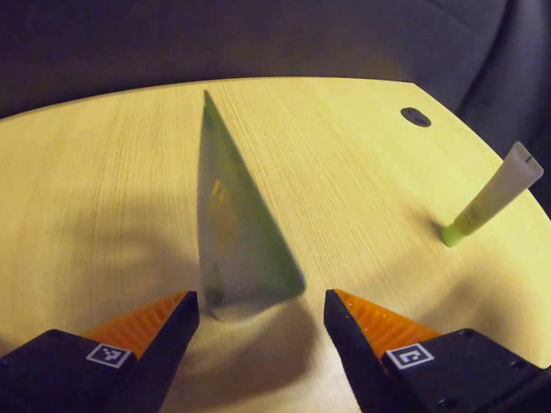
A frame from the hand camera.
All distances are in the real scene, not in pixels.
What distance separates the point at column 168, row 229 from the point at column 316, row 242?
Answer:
11 centimetres
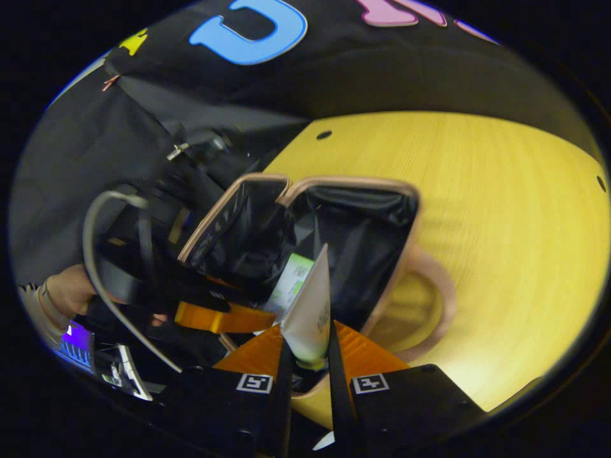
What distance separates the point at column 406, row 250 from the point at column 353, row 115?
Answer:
60 centimetres
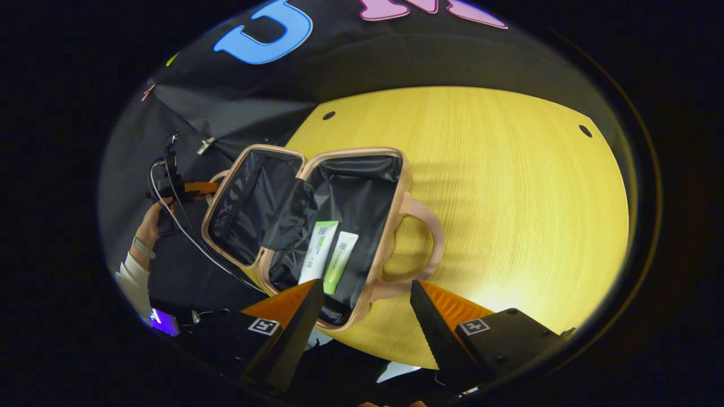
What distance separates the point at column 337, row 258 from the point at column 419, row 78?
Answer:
58 centimetres
